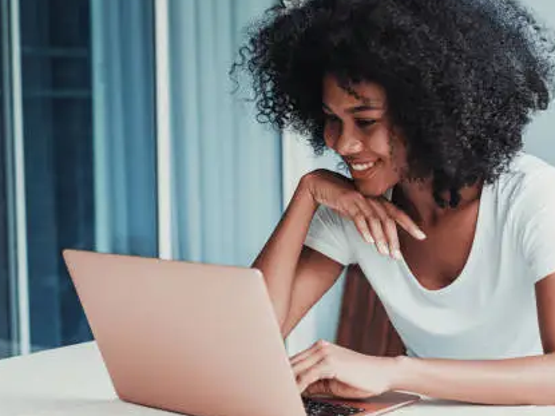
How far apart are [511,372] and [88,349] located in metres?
0.88

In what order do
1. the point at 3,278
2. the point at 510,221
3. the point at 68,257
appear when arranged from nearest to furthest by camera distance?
the point at 68,257, the point at 510,221, the point at 3,278

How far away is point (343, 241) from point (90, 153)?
1.34 m

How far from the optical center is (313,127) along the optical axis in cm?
222

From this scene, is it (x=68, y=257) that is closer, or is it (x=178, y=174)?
(x=68, y=257)

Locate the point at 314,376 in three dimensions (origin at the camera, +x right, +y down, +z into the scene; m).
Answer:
(0.05, 0.22, 1.52)

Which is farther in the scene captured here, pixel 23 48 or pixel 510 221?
pixel 23 48

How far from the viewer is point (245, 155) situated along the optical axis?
377 centimetres

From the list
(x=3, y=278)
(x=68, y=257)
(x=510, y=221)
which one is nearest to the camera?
(x=68, y=257)

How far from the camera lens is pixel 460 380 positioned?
1576mm

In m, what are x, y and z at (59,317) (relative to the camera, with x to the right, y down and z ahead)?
(-0.60, 0.30, 3.25)

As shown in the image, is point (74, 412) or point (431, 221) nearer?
point (74, 412)

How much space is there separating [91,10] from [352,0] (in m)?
1.53

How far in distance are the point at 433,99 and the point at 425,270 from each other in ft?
1.08

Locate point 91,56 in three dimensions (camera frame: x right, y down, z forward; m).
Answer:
(-0.52, -0.42, 3.29)

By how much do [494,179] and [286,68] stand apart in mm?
422

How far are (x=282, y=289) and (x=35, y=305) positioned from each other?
1301 mm

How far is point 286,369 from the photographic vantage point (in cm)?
137

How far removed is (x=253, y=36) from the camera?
220 cm

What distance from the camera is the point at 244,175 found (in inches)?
148

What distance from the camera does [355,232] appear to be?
2.11 meters

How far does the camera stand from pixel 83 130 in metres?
3.28

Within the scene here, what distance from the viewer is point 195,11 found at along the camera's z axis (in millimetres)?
3605
